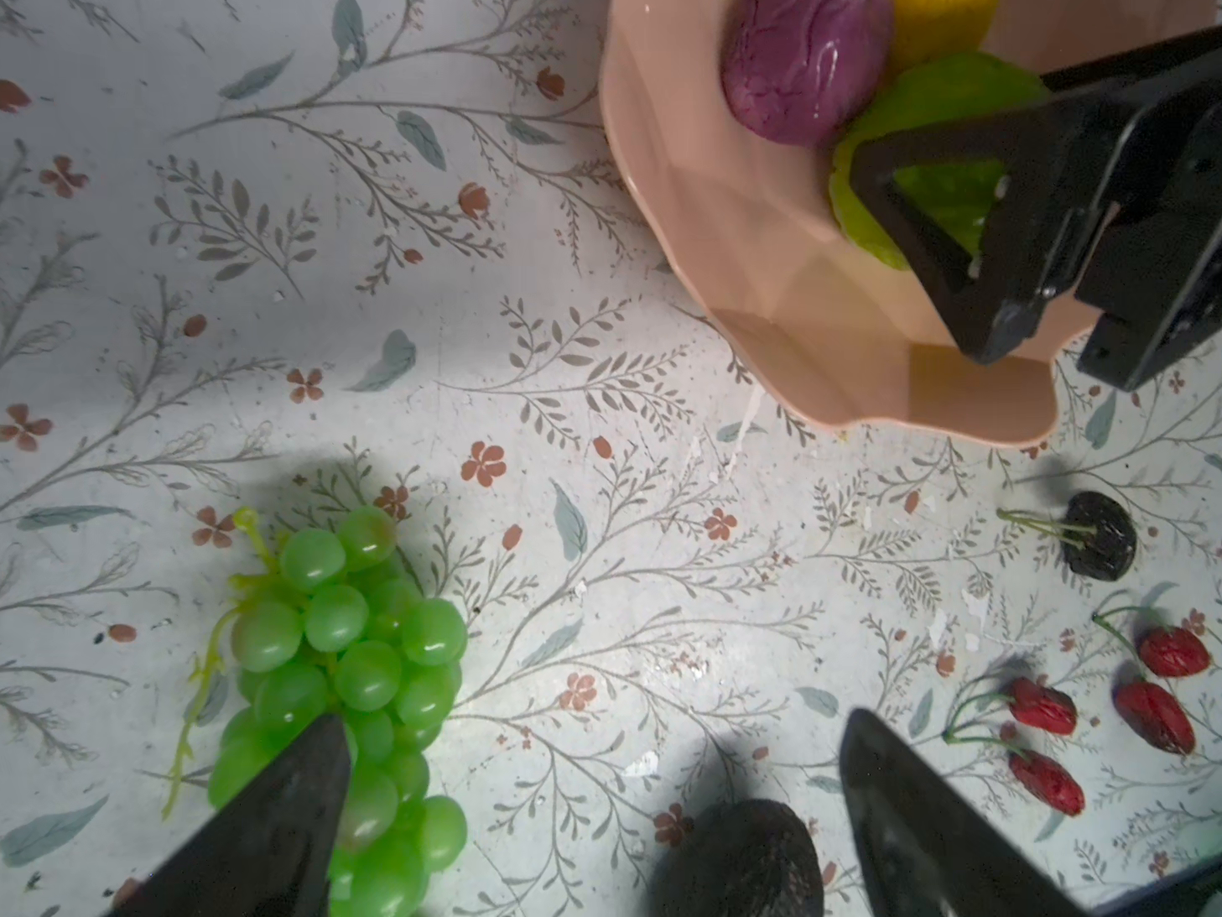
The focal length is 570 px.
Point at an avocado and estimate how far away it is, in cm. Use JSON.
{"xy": [740, 859], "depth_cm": 21.6}
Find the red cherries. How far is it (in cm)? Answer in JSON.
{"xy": [1162, 715], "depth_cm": 29.4}
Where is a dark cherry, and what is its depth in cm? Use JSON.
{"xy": [1100, 536], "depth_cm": 26.6}
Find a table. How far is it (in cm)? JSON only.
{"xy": [46, 266], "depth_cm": 18.0}
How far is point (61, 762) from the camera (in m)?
0.18
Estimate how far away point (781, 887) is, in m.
0.21
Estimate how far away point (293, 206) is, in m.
0.20
